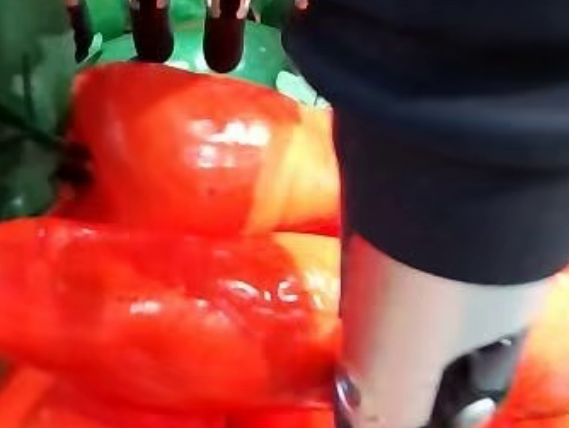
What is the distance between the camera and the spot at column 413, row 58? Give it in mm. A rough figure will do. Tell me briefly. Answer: 53 millimetres from the camera.
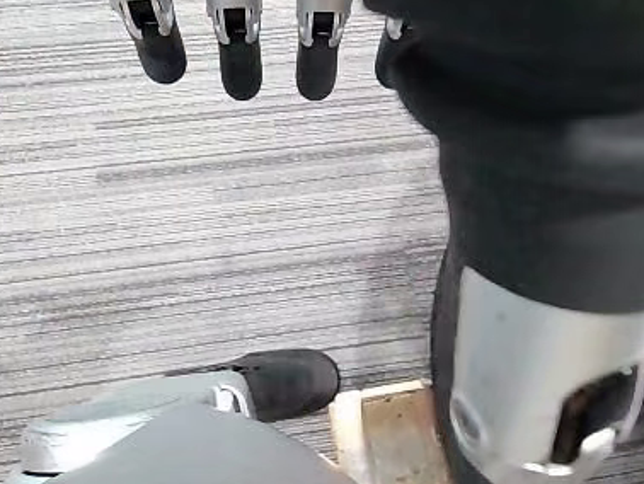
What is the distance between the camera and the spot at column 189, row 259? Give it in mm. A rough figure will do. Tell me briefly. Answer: 601 millimetres from the camera.
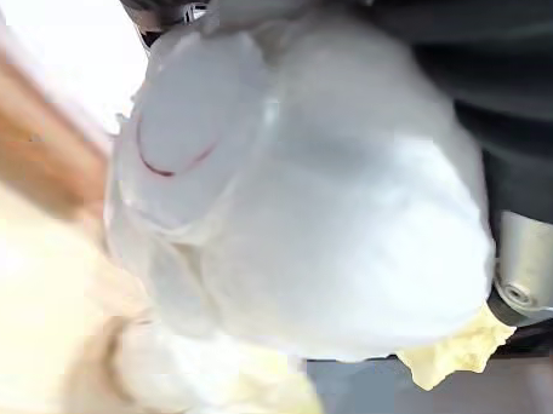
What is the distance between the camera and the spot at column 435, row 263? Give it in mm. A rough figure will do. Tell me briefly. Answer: 66 millimetres from the camera.
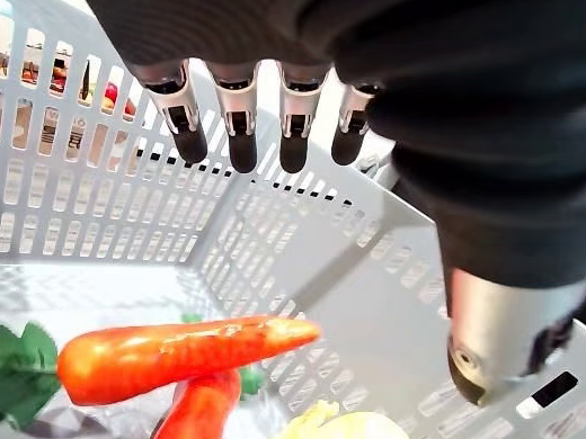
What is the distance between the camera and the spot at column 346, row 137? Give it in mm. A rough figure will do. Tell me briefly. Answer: 190 millimetres from the camera.
